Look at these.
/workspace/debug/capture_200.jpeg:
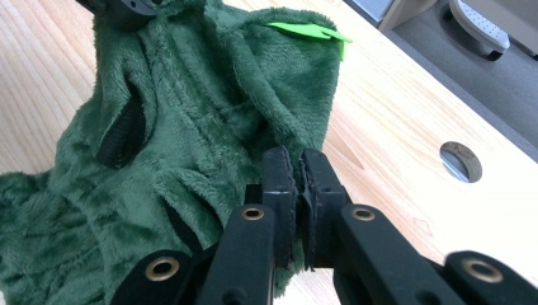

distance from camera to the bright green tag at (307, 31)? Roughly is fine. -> 12 centimetres.
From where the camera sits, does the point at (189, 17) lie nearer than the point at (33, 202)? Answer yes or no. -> Yes.
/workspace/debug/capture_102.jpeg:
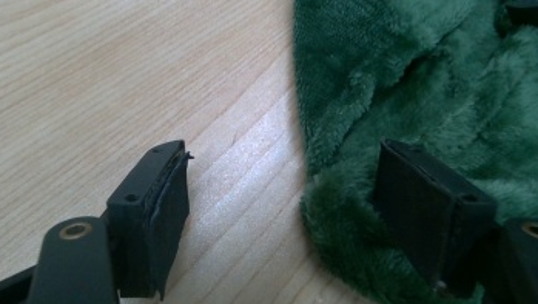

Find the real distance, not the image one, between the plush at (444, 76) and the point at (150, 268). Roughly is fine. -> 11 centimetres.
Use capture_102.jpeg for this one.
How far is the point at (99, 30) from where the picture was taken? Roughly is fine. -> 13 centimetres.
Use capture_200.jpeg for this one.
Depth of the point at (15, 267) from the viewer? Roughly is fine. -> 15 centimetres.
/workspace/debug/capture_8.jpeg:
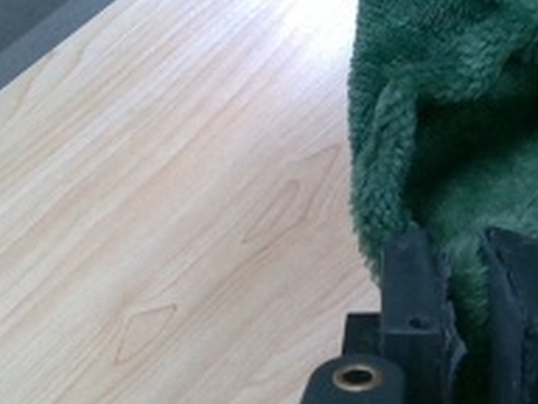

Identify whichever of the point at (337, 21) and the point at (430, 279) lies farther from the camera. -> The point at (337, 21).
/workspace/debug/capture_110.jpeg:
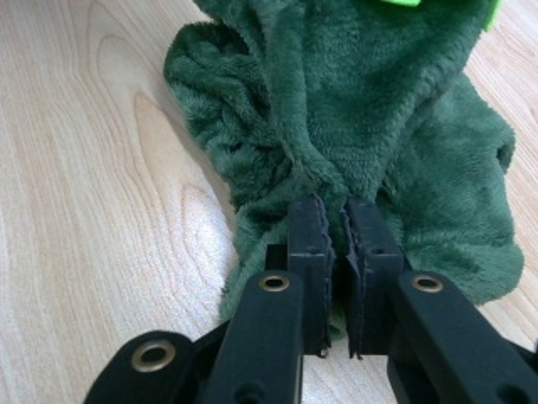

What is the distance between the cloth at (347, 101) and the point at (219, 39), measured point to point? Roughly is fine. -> 8 centimetres.
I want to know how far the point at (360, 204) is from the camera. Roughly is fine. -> 9 centimetres.
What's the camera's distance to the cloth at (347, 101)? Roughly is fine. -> 11 centimetres.
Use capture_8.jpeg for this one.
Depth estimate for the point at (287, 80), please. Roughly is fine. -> 31 centimetres.
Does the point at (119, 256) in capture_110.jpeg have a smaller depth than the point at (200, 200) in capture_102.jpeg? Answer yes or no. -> No.
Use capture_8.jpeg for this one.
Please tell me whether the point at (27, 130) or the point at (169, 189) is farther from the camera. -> The point at (27, 130).
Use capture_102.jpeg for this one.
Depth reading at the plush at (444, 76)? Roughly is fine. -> 11 centimetres.
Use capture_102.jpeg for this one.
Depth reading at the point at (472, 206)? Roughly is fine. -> 7 centimetres.
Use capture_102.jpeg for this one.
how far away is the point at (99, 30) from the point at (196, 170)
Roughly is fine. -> 7 centimetres.
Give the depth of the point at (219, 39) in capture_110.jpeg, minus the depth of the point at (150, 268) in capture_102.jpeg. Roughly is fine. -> 9 centimetres.
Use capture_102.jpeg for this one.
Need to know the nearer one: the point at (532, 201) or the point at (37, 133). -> The point at (532, 201).
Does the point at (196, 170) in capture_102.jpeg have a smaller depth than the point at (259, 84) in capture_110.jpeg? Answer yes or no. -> Yes.
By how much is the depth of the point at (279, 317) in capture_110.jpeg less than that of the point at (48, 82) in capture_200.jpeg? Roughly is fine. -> 18 centimetres.
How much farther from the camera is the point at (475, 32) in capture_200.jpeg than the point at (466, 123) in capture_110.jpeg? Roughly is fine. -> 126 centimetres.
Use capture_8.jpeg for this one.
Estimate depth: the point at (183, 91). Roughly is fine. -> 33 centimetres.
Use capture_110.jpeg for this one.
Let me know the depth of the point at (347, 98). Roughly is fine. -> 11 centimetres.
